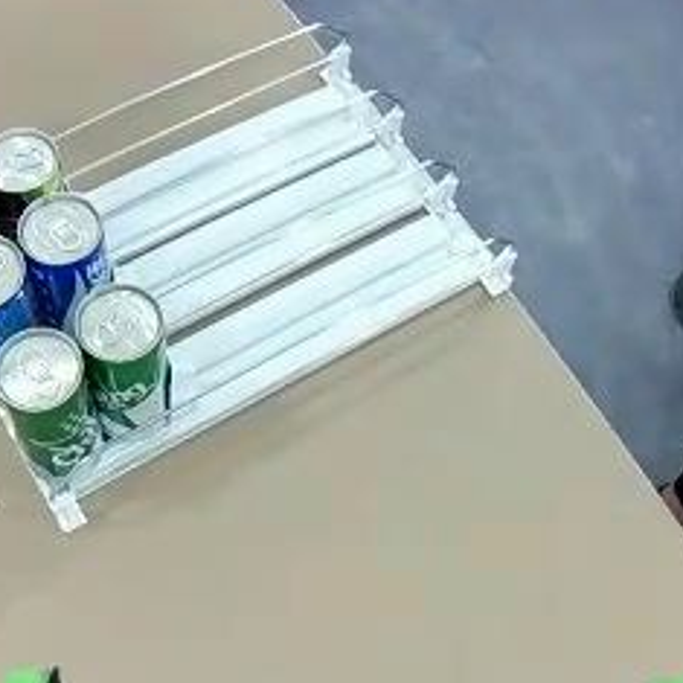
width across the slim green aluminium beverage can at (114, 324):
4.6cm.
